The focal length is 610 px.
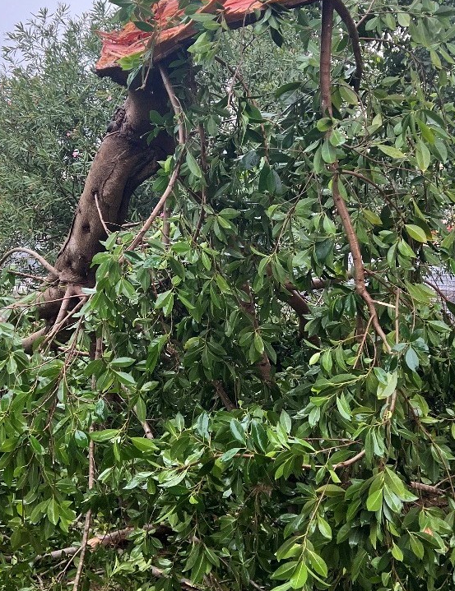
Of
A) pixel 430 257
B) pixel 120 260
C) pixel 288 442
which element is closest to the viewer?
pixel 288 442

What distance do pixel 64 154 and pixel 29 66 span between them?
905mm

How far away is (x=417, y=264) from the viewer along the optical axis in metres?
1.64

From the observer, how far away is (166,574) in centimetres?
146

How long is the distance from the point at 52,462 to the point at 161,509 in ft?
0.87

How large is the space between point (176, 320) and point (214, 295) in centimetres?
45

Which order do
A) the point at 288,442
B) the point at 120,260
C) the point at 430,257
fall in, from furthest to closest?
the point at 430,257 > the point at 120,260 > the point at 288,442

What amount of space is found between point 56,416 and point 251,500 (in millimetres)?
432

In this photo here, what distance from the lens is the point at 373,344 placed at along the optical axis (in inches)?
46.2

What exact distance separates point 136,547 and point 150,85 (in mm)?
1244

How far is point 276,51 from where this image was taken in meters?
4.14

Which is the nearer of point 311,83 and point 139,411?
point 139,411

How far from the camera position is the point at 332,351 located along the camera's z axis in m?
1.19

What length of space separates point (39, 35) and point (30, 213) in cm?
149

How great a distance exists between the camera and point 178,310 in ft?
5.68

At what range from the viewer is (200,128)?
1542 millimetres

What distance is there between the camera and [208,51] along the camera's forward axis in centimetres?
123

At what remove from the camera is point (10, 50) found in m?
4.53

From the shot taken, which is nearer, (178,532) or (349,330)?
(178,532)

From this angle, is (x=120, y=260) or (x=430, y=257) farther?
(x=430, y=257)

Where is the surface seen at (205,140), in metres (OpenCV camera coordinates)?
(-0.06, -0.41, 1.60)

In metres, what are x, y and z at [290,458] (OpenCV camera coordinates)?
(0.10, 0.25, 0.98)

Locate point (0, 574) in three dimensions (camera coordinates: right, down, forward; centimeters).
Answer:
(-56, 69, 155)
